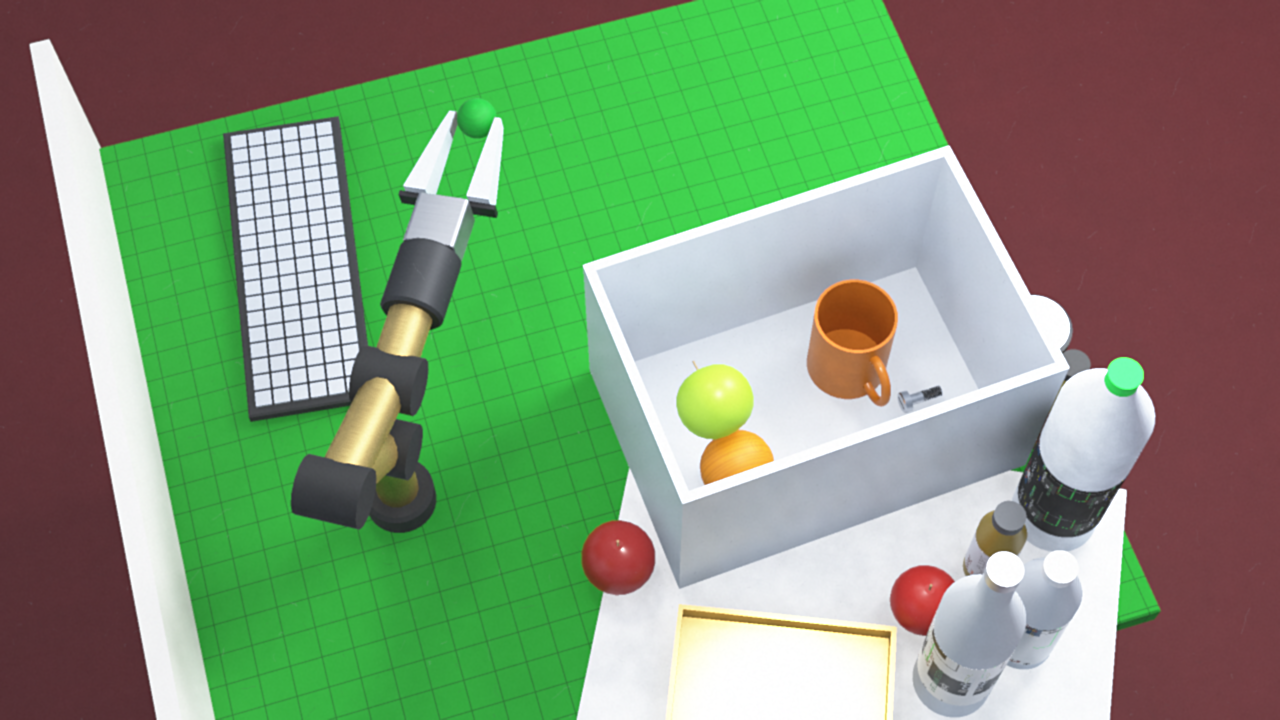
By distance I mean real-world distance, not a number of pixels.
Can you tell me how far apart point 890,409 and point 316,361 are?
1.969 ft

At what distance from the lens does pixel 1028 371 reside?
5.771 ft

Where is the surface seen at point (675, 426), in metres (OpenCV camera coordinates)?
(0.037, 0.069, 1.896)

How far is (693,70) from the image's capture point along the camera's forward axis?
210.5cm

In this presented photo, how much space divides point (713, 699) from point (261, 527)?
19.17 inches

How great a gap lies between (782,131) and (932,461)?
18.93 inches

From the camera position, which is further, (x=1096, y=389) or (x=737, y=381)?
(x=737, y=381)

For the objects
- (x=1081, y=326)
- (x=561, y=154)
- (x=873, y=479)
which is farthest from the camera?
(x=1081, y=326)

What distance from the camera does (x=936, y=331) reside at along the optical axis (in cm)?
194.5

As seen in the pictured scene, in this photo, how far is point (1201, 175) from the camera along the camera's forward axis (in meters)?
3.027

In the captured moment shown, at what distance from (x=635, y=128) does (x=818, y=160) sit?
0.209m

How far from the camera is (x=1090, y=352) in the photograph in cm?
287.8

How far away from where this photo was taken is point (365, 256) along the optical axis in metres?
1.994

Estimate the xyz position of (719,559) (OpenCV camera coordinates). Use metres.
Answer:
(0.077, 0.194, 1.786)

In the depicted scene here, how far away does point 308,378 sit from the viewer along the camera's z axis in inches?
75.25

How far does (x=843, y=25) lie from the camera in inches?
83.99

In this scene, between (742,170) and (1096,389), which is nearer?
(1096,389)
